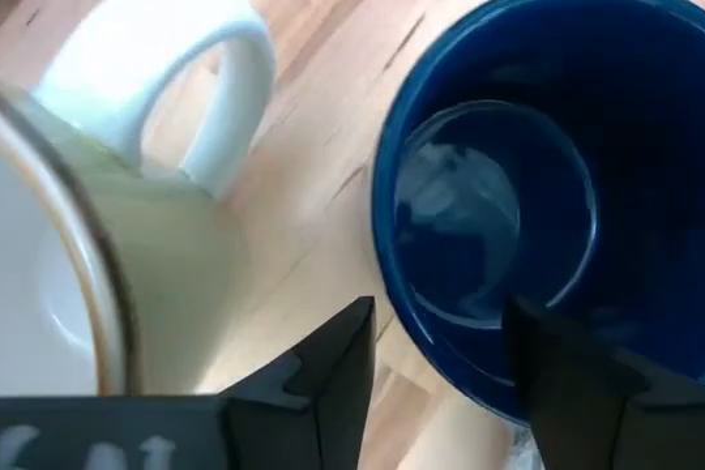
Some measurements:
**Question:** Does the cream mug @ x=78, y=328 sit on the left-hand side of the gripper in this picture?
**Answer:** Yes.

**Question:** How far left/right, up/down and in/out from the fingertips is the navy mug @ x=650, y=84? Reply in plain English.
**Answer:** Estimate: 2.3 inches to the right, 2.2 inches up and 1.0 inches forward.

**Question:** In the tool frame, what's the up-or-down component of the offset to the cream mug @ x=78, y=328 from the tool axis? Answer in a sentence.
**Answer:** Go 1.1 inches down.

**Question:** Camera distance of the cream mug @ x=78, y=328? Tell me briefly.
**Answer:** 6.0 inches or so.

